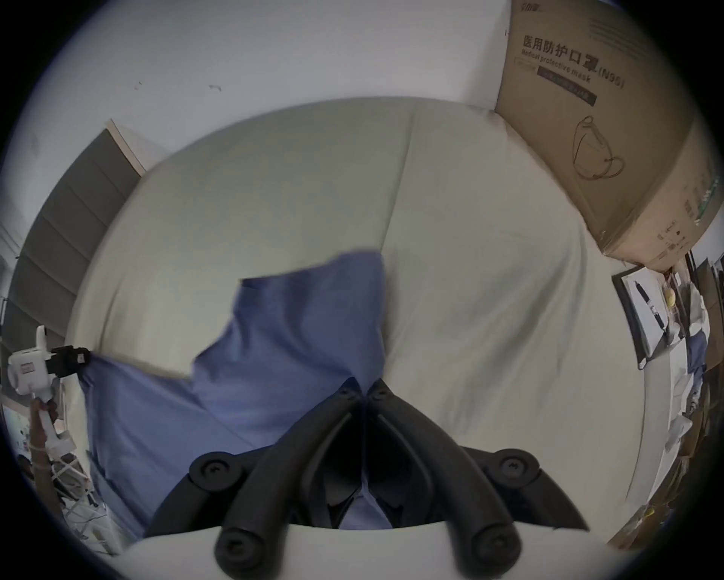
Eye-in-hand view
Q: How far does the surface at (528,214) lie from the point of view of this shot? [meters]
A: 0.236 meters.
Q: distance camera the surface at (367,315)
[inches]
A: 7.3 inches.
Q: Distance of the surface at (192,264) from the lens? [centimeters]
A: 24.0 centimeters.
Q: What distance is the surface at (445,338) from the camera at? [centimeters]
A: 17.7 centimeters.
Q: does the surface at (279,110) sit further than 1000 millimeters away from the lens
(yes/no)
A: No.
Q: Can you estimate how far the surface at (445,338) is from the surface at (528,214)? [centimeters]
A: 23.4 centimeters.
